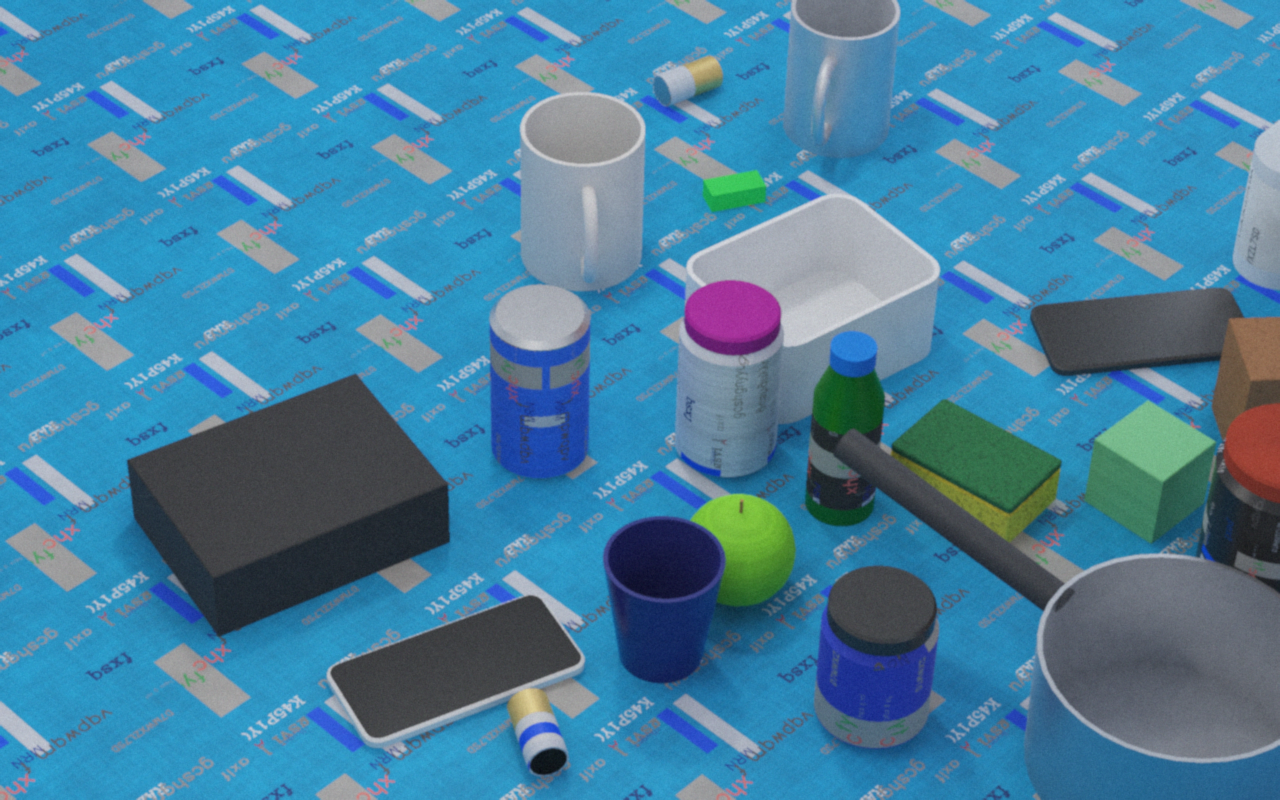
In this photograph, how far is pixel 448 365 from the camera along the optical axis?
2.08 m

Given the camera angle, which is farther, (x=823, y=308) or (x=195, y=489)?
(x=823, y=308)

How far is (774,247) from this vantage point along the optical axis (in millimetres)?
2110

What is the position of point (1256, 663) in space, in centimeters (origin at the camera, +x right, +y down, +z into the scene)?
(38.1, 16.3, 183.0)

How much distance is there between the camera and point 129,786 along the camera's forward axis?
5.843ft

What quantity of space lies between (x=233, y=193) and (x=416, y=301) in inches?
7.46

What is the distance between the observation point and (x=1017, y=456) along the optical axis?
1.97 m

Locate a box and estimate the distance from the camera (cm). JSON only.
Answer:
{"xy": [288, 503], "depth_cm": 189.0}

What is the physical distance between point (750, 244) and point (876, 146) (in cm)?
23.0

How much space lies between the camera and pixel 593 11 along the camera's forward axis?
2410 mm

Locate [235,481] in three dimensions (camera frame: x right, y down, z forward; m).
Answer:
(-0.261, 0.052, 1.904)

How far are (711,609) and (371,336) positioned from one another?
0.40m

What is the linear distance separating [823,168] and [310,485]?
0.55 meters

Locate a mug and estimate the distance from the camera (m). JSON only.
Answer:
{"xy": [582, 201], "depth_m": 2.087}

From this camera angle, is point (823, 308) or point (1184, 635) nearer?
point (1184, 635)

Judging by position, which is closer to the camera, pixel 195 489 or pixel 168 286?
pixel 195 489

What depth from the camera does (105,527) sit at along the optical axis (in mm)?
1947

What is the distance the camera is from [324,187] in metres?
2.23

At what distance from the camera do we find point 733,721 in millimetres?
1831
